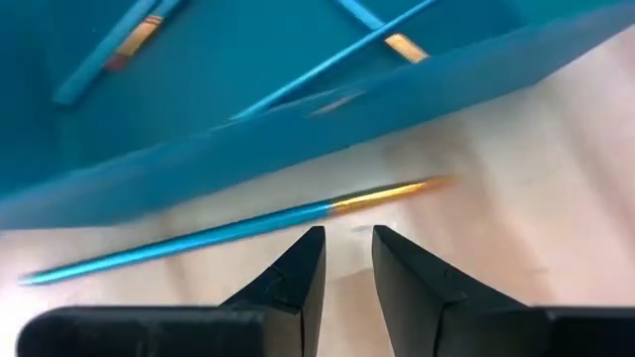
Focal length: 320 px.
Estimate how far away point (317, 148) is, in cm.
13.3
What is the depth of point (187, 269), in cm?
14.1
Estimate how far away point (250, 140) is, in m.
0.097
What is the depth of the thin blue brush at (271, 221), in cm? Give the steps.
Actual size ≈ 19.3 cm
Edges: (23, 284), (440, 180)
Size in the image = sqrt((440 - 23)^2 + (284 - 180)^2) = 430 px
Distance from the camera = focal length * actual size / size in the image = 320 * 19.3 / 430 = 14.4 cm
